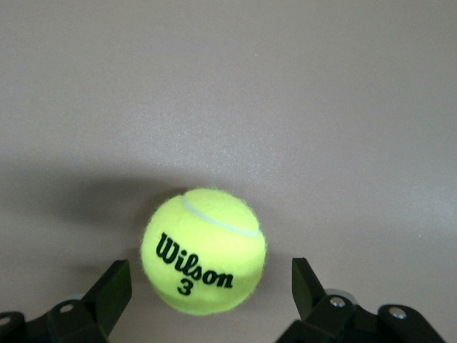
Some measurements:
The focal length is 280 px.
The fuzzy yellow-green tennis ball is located 0.046 m from the end effector's fingertips.
